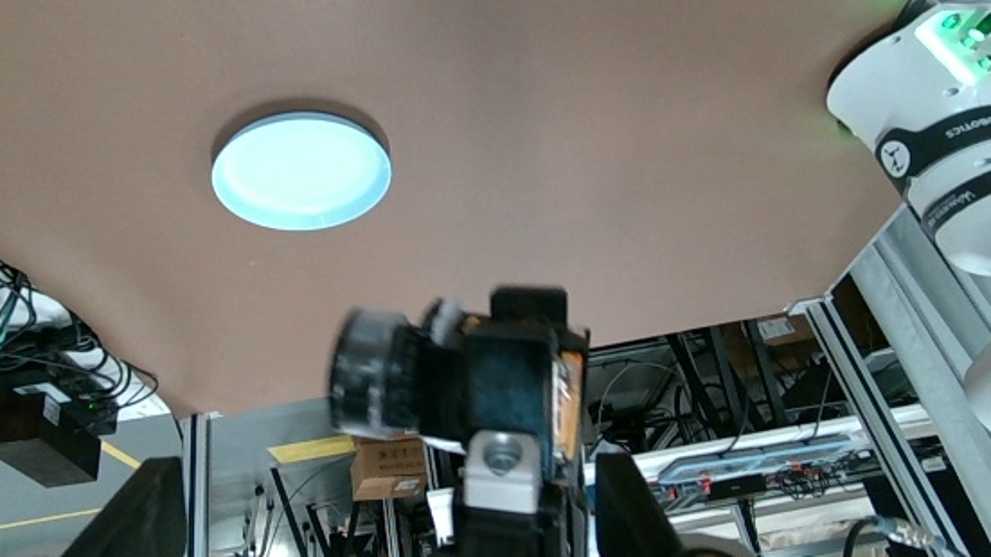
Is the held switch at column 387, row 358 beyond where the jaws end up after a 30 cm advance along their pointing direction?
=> No
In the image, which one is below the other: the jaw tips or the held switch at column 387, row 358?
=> The jaw tips
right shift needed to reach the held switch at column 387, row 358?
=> No
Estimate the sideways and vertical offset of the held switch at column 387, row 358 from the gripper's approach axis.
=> 1.1 cm to the left; 2.9 cm down
